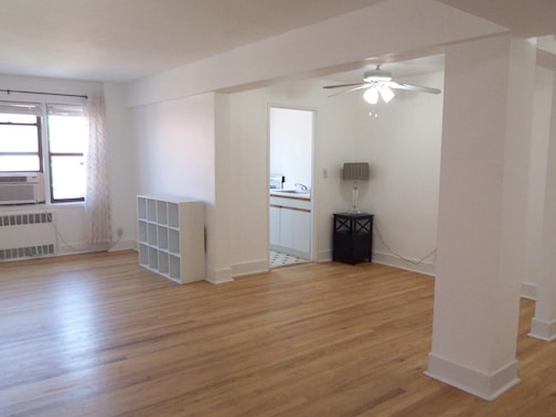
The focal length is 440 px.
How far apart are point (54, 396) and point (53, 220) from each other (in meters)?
4.47

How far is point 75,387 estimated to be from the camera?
2.97m

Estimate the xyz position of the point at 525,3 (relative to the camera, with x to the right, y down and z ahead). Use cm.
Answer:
(122, -101, 211)

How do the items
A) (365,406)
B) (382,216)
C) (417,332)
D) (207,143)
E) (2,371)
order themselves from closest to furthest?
(365,406)
(2,371)
(417,332)
(207,143)
(382,216)

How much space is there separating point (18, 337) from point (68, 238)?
132 inches

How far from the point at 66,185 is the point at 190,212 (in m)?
2.87

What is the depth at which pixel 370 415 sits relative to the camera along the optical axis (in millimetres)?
2630

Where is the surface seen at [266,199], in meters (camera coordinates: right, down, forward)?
(-0.16, -0.13, 5.95)

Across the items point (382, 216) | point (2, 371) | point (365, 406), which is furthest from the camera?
point (382, 216)

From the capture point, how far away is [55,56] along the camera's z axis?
4.96 m

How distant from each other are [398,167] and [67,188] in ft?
16.9

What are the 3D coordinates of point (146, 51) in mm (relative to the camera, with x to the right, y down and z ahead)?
(-1412, -1687, 4669)

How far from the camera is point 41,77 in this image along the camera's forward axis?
653cm

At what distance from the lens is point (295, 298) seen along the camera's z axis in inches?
190

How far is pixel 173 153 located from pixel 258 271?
2039mm

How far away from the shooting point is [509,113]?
8.52 ft

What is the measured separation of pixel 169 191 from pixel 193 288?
1766mm

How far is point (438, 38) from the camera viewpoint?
9.03 ft

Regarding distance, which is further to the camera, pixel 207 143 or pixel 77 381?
pixel 207 143

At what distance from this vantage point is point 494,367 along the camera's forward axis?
2.81m

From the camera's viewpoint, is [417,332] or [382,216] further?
[382,216]

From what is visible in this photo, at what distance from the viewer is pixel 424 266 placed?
5866 millimetres

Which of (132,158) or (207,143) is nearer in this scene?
(207,143)
